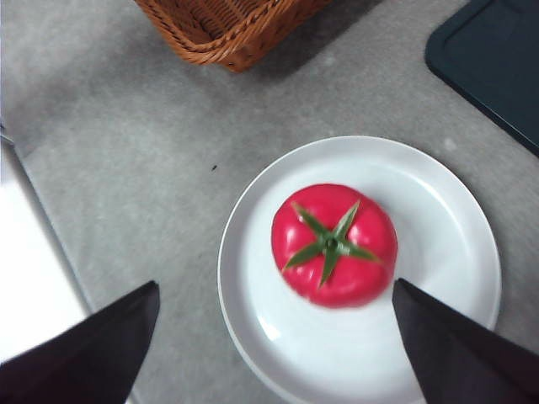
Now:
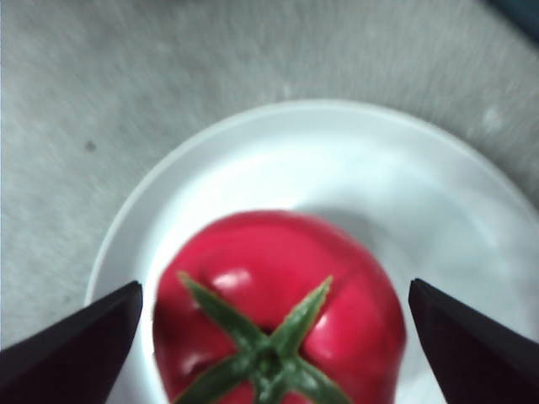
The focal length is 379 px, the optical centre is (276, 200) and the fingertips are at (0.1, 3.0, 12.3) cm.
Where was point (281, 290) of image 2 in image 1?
[336, 212]
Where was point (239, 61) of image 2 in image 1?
[303, 117]
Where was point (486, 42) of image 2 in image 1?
[445, 103]
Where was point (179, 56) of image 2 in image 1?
[268, 116]
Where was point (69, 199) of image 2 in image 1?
[201, 197]
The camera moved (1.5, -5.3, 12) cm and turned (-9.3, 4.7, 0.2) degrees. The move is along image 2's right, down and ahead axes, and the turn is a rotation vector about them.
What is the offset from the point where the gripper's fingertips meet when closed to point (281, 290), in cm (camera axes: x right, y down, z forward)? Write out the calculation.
In image 1: (336, 212)
Lens distortion: small
Without the rotation = (336, 212) rotated by (9.3, -4.7, -0.2) degrees = (305, 150)
Disparity in y = 150 - 290 = -140 px
Pixels from centre = 150 - 200 = -50 px
Depth = (focal length * move down - pixels from centre * move ahead) / disparity = (379 * (-5.3) - (-50) * 12) / (-140) = (-2008.7 - (-600)) / (-140) = -1408.7 / (-140) = 10.1 cm
Right of the camera = (x - centre x) * depth / focal length = (281 - 276) * 10.1 / 379 = 0.1 cm
Down from the camera = (y - centre y) * depth / focal length = (290 - 200) * 10.1 / 379 = 2.4 cm
From the fingertips = (right, down, depth) - fingertips = (0.1, 2.4, 10.1) - (0.1, 3.0, 12.3) = (0.0, -0.6, -2.2) cm
Between the fingers? maybe
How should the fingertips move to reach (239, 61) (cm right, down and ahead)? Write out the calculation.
In image 1: (303, 117)
Lens distortion: small
Without the rotation = (303, 117) rotated by (9.3, -4.7, -0.2) degrees = (272, 50)
Disparity in x = 272 - 239 = 33 px
Pixels from centre = 272 - 276 = -4 px
Depth = (focal length * move right - pixels from centre * move ahead) / disparity = (379 * 1.5 - (-4) * 12) / 33 = (568.5 - (-48)) / 33 = 616.5 / 33 = 18.7 cm
Right of the camera = (x - centre x) * depth / focal length = (239 - 276) * 18.7 / 379 = -1.8 cm
Down from the camera = (y - centre y) * depth / focal length = (61 - 200) * 18.7 / 379 = -6.9 cm
From the fingertips = (right, down, depth) - fingertips = (-1.8, -6.9, 18.7) - (0.1, 3.0, 12.3) = (-1.9, -9.9, 6.4) cm
Between the fingers? no
